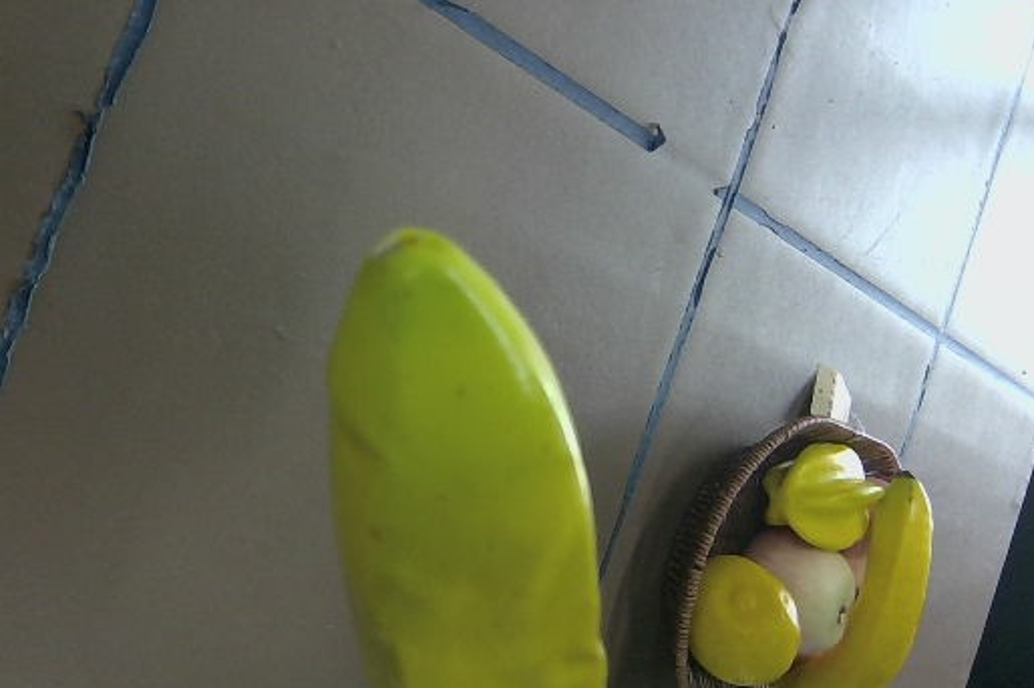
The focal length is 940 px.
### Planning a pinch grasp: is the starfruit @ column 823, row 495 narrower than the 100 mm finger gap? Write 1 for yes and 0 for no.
1

